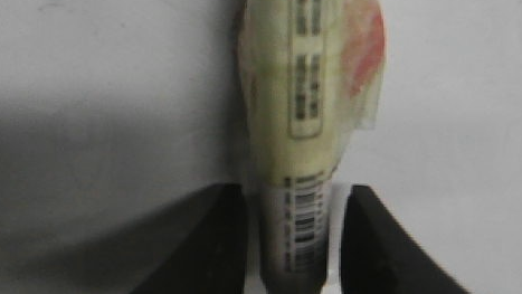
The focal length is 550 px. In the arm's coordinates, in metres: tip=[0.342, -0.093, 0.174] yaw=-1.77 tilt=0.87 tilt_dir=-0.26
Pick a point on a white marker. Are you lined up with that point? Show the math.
White marker: pixel (302, 46)
Going straight down, the gripper lands at: (295, 224)
Error right in the image ≈ -0.004 m
Error up in the image ≈ 0.016 m
Image right, in the arm's axes = (cos(yaw), sin(yaw)) = (cos(-1.77), sin(-1.77)) = (-0.198, -0.980)
Image up, in the arm's axes = (-sin(yaw), cos(yaw)) = (0.980, -0.198)
Move = error right × image right + error up × image up = -0.004 × (-0.198, -0.980) + 0.016 × (0.980, -0.198) = (0.016, 0.001) m
Target = tip + move = (0.342, -0.093) + (0.016, 0.001) = (0.358, -0.092) m
Length of the move = √(0.016² + 0.001²) = 0.016 m
Lined up (within 0.02 m)? 0.016 < 0.02, so yes
